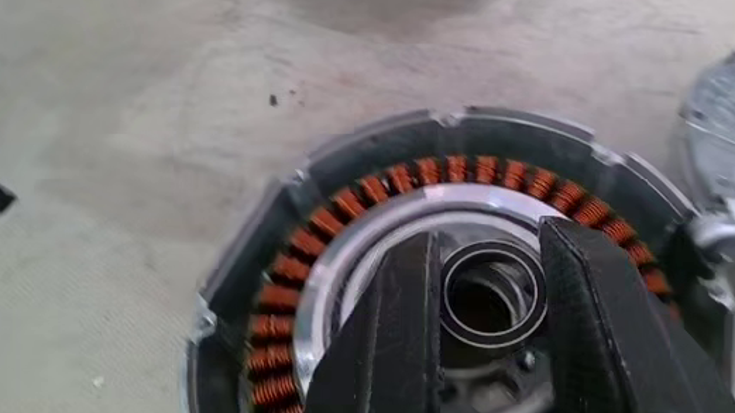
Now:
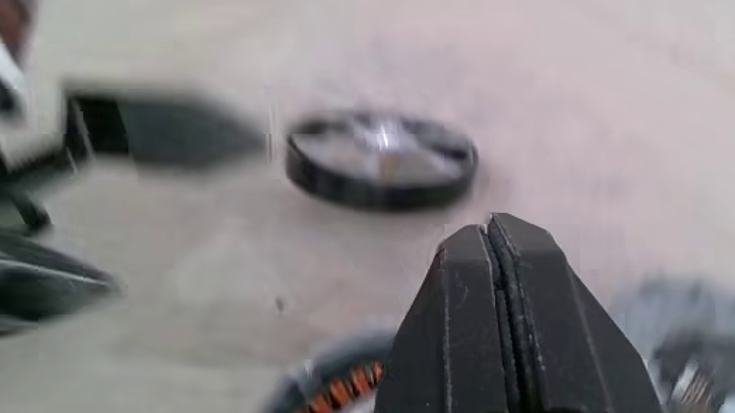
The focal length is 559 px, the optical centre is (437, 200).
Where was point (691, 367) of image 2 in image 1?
out of view
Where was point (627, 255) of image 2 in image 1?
[693, 39]
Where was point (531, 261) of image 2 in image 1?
on the gripper
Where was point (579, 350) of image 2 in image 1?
on the gripper
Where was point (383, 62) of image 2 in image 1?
out of view
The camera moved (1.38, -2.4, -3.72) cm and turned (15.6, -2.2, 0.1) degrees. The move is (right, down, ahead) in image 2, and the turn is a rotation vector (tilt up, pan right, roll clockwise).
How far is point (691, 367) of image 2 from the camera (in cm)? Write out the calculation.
In image 1: out of view, so can't triangulate
Depth by eye ≈ 15.9 cm
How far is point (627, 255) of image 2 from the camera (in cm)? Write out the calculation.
In image 1: (693, 39)
Lens distortion: small
Without the rotation = (693, 39) rotated by (-15.6, 2.2, -0.1) degrees = (709, 194)
Shift in x = 709 − 627 = 82 px
Pixels from centre = 709 − 437 = 272 px
Depth = (focal length × move right − pixels from centre × move ahead) ÷ shift = (559 × 1.38 − 272 × (-3.72)) ÷ 82 = (771.42 − (-1011.84)) ÷ 82 = 1783.26 ÷ 82 = 21.7 cm
